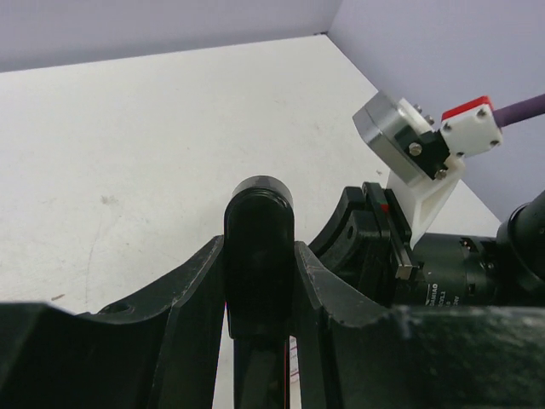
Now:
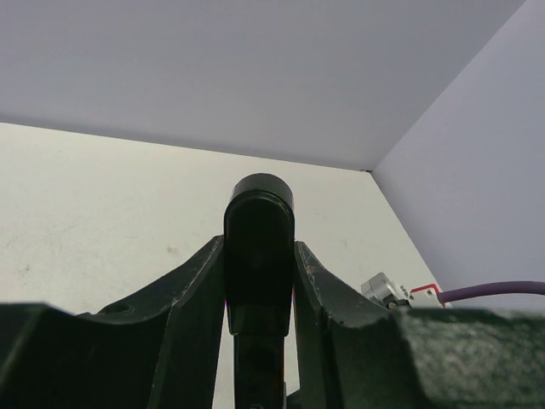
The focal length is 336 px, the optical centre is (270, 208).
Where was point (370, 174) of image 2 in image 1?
[326, 36]
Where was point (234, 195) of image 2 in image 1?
moved
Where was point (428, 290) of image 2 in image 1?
moved
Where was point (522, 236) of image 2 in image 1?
[518, 60]
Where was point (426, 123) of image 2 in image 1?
out of view
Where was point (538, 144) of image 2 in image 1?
out of view
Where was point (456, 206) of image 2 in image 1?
[434, 47]
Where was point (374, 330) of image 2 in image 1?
on the gripper
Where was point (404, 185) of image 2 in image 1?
[369, 38]
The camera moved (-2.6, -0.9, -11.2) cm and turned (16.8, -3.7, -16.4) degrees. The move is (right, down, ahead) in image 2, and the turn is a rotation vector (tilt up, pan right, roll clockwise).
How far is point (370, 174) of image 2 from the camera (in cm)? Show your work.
Match in image 1: (326, 36)
Lens distortion: small
With the camera's turn undone = (326, 36) rotated by (-16.8, 3.7, 16.4) degrees = (372, 167)
Shift in y = 167 - 174 = -7 px, too small to triangulate
Depth ≈ 99.8 cm
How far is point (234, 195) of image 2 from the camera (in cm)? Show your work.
Match in image 1: it moved, so can't triangulate
Depth ≈ 12.9 cm
